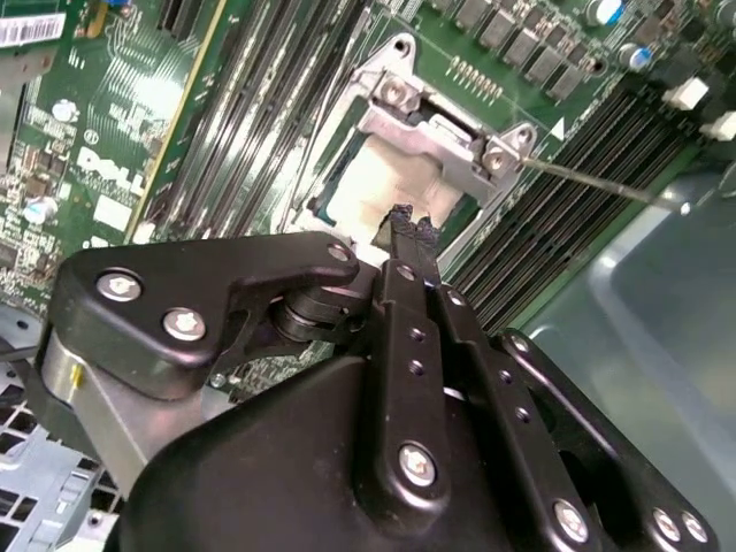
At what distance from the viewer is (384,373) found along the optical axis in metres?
0.077

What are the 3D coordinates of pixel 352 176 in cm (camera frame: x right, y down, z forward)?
(-0.5, -3.6, 17.2)

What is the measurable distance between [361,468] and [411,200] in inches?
5.07

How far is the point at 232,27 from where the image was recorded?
0.452ft

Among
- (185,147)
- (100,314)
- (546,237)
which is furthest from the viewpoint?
(546,237)

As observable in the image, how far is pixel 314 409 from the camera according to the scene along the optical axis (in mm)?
72

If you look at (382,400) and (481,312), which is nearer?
(382,400)

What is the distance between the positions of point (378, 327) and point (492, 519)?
0.041 m

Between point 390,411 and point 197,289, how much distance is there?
3.8 centimetres

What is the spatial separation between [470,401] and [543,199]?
0.117 m

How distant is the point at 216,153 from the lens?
0.171 meters

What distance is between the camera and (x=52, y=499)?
22.1cm

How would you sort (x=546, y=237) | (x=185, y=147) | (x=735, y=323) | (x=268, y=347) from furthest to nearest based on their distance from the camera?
(x=546, y=237), (x=185, y=147), (x=735, y=323), (x=268, y=347)

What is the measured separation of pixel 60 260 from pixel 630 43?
0.242 m

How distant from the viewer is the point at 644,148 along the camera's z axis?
0.170 metres

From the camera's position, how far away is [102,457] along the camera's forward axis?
0.224 feet

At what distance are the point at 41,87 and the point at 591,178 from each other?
0.189 metres

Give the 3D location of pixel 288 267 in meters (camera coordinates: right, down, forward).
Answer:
(-0.017, -0.001, 0.098)

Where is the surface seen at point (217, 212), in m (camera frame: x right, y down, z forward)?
(-0.060, -0.025, 0.184)

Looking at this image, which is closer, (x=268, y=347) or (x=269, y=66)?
(x=268, y=347)

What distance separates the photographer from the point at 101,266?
71mm

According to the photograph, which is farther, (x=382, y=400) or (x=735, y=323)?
(x=735, y=323)

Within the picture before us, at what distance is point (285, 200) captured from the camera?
0.183m
